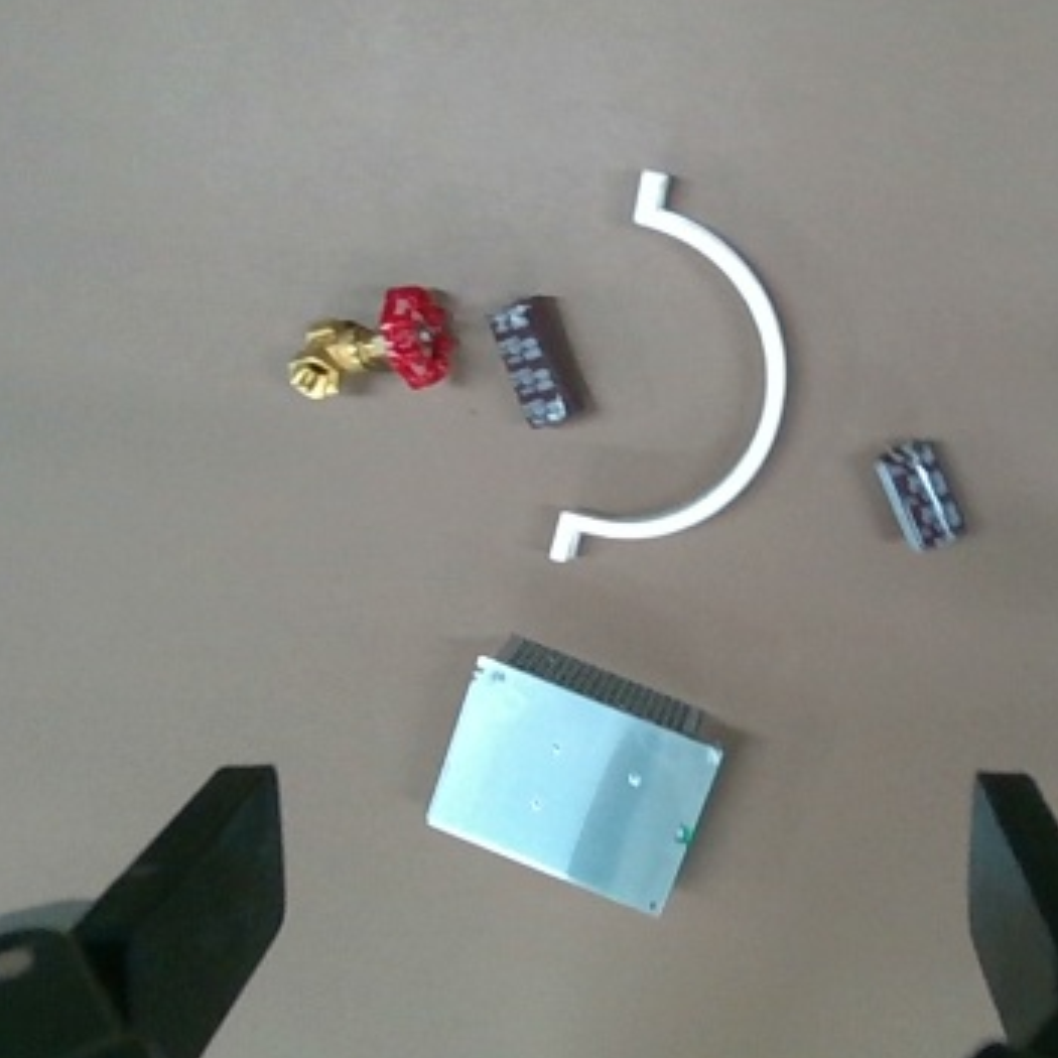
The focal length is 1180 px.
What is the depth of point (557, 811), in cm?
59.1
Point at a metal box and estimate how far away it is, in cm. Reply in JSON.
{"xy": [578, 772], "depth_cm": 58.6}
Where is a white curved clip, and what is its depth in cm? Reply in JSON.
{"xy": [651, 197], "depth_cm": 55.8}
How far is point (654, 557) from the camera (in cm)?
60.5
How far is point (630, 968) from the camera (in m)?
0.639
